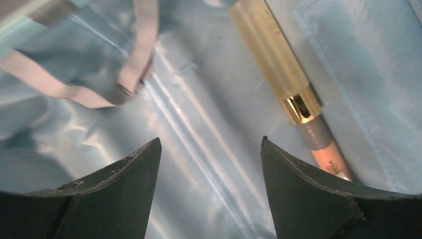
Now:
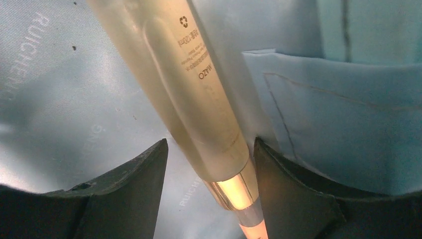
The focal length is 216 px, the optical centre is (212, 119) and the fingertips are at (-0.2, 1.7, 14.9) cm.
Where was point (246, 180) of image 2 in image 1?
[309, 99]
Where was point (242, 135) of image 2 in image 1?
[300, 68]
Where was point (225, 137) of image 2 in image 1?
[288, 68]
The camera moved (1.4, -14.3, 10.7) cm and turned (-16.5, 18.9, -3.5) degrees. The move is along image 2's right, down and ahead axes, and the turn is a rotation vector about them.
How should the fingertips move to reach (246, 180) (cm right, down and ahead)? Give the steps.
In image 1: (309, 99)
Lens distortion: small
With the camera's turn undone = (309, 99) rotated by (16.5, -18.9, 3.5) degrees = (238, 41)
Parallax in y = 41 - 180 = -139 px
Pixels from centre = 41 - 119 = -78 px
Depth = (focal length * move down - pixels from centre * move ahead) / parallax = (216 * (-14.3) - (-78) * 10.7) / (-139) = (-3088.8 - (-834.6)) / (-139) = -2254.2 / (-139) = 16.2 cm
Right of the camera = (x - centre x) * depth / focal length = (246 - 212) * 16.2 / 216 = 2.5 cm
Down from the camera = (y - centre y) * depth / focal length = (180 - 119) * 16.2 / 216 = 4.6 cm
From the fingertips = (right, down, depth) - fingertips = (2.5, 4.6, 16.2) - (-0.2, 1.7, 14.9) = (2.7, 2.9, 1.3) cm
Between the fingers? no
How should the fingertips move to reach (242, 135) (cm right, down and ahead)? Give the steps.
In image 1: (300, 68)
Lens distortion: small
With the camera's turn undone = (300, 68) rotated by (16.5, -18.9, 3.5) degrees = (234, 6)
Parallax in y = 6 - 135 = -129 px
Pixels from centre = 6 - 119 = -113 px
Depth = (focal length * move down - pixels from centre * move ahead) / parallax = (216 * (-14.3) - (-113) * 10.7) / (-129) = (-3088.8 - (-1209.1)) / (-129) = -1879.7 / (-129) = 14.6 cm
Right of the camera = (x - centre x) * depth / focal length = (242 - 212) * 14.6 / 216 = 2.0 cm
Down from the camera = (y - centre y) * depth / focal length = (135 - 119) * 14.6 / 216 = 1.1 cm
From the fingertips = (right, down, depth) - fingertips = (2.0, 1.1, 14.6) - (-0.2, 1.7, 14.9) = (2.2, -0.6, -0.3) cm
Between the fingers? maybe
